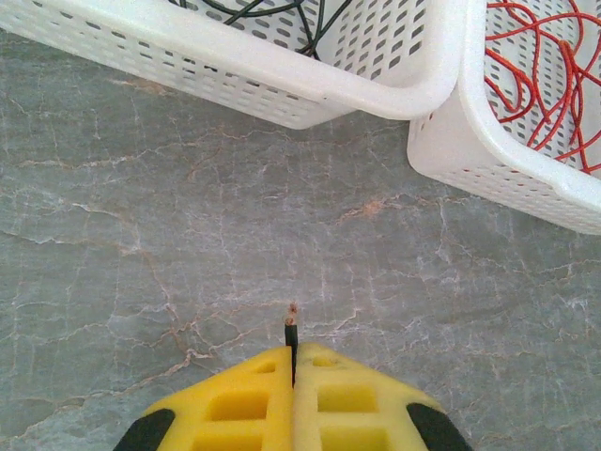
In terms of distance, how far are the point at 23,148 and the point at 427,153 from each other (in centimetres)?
23.7

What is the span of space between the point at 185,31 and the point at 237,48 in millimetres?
18

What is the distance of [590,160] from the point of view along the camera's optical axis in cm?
33.5

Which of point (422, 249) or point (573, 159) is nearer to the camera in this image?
point (422, 249)

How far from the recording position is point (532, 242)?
0.307 meters

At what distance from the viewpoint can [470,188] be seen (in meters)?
0.272

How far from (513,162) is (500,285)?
15.1 cm

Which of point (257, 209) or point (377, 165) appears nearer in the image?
point (257, 209)

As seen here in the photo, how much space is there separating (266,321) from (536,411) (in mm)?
220

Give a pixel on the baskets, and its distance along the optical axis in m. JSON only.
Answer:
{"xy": [282, 85], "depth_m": 0.141}

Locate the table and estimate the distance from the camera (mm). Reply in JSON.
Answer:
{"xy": [188, 235], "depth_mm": 216}

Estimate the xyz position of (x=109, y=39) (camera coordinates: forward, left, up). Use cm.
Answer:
(17.2, 8.8, 8.8)

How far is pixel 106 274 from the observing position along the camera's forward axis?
0.198 meters

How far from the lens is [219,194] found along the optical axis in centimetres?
22.7

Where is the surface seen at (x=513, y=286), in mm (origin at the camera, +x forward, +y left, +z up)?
(291, -172, -47)

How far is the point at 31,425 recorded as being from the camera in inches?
6.88

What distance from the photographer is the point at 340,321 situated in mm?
237

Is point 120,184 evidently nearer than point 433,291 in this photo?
Yes

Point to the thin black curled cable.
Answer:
(291,334)

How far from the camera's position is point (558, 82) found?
352mm
